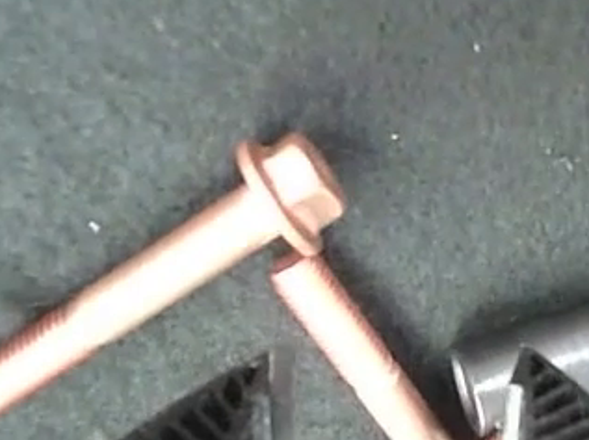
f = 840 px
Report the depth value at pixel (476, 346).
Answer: roughly 7.2 in
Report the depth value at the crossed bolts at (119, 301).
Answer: roughly 6.5 in
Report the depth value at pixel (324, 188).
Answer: roughly 6.1 in
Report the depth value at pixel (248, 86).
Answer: roughly 6.1 in
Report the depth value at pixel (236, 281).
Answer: roughly 6.8 in
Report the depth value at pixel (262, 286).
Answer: roughly 6.8 in
